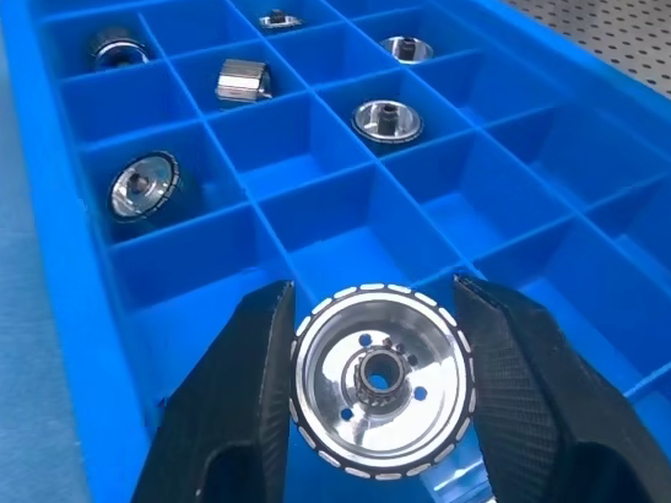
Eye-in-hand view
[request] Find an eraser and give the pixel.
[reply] This image doesn't seem to have an eraser in it.
[request] The roller at (379, 382) — depth? (in centimetres) Answer in a sentence.
[reply] I'd say 9.7 centimetres.
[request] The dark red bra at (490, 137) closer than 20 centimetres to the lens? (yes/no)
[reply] This photo doesn't show any dark red bra.
[request] Is the surface at (288, 241) nearer to the camera than the surface at (55, 241), or the other way round? Answer in a sentence.
[reply] The nearer one is the surface at (55, 241).
